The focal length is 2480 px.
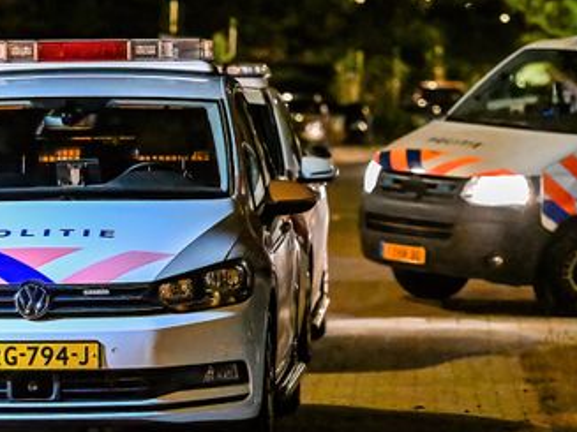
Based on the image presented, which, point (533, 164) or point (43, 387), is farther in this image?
point (533, 164)

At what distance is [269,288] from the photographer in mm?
10798

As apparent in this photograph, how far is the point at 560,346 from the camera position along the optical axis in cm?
1530

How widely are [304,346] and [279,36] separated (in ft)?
216

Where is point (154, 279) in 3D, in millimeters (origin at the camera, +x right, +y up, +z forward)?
(-554, -262, 10252)

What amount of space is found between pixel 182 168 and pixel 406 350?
3.95 m

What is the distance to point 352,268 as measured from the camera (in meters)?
22.0

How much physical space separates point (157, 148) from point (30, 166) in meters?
1.09

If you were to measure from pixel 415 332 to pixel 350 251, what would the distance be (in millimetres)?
7884

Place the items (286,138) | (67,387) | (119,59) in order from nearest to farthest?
(67,387)
(119,59)
(286,138)

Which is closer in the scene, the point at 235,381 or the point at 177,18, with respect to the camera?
the point at 235,381

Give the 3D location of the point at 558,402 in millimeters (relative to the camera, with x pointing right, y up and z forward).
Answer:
(1395, -966, 12829)

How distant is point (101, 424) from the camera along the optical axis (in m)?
10.2

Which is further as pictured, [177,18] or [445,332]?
[177,18]

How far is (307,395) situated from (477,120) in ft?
19.2

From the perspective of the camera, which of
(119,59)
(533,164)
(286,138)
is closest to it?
(119,59)

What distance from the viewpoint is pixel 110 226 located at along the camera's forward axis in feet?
34.5

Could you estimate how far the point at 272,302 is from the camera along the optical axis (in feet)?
35.9

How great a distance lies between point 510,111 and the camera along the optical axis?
18482 millimetres

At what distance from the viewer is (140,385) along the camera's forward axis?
402 inches

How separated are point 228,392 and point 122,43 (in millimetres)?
2637

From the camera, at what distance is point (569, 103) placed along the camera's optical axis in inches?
712

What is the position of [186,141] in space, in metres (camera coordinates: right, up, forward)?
(-0.51, 0.37, 12.26)
